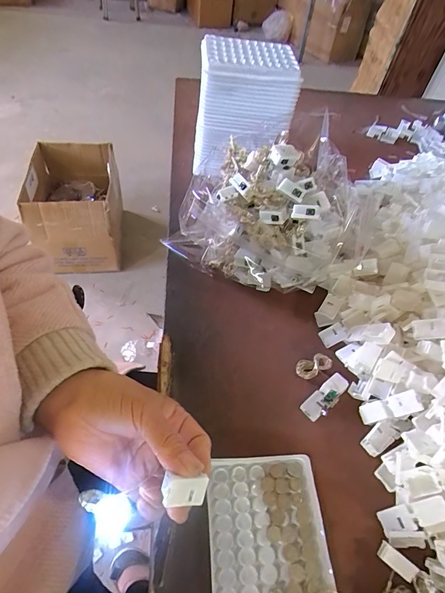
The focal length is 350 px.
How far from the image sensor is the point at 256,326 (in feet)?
1.339

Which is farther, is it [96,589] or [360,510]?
[96,589]

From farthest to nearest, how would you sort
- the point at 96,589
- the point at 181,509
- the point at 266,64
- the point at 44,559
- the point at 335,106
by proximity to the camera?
the point at 335,106, the point at 266,64, the point at 96,589, the point at 44,559, the point at 181,509

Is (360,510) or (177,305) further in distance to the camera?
(177,305)

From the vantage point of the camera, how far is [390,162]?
0.630 m

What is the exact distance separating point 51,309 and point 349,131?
0.652m

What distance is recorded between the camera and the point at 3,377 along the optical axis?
23.6 centimetres

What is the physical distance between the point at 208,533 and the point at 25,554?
159 millimetres

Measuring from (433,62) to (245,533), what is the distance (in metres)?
1.578

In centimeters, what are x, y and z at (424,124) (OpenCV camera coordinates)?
(42.1, -35.8, 73.8)

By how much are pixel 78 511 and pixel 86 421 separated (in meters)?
0.143

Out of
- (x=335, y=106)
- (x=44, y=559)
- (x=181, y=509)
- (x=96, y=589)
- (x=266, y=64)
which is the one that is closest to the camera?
(x=181, y=509)

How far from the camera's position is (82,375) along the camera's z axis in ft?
0.872

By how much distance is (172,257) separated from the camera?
45.4 centimetres

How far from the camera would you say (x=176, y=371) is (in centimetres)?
36.6

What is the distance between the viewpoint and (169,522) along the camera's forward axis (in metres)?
0.285

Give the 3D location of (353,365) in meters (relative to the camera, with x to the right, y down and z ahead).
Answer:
(0.134, 0.070, 0.363)

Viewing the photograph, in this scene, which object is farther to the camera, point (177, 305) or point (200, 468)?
point (177, 305)

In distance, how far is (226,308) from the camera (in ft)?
1.377

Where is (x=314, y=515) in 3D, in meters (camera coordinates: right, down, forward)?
(0.077, 0.183, 0.297)

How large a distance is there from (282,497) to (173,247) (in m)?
0.308

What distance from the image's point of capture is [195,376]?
14.41 inches

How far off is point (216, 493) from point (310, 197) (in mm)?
291
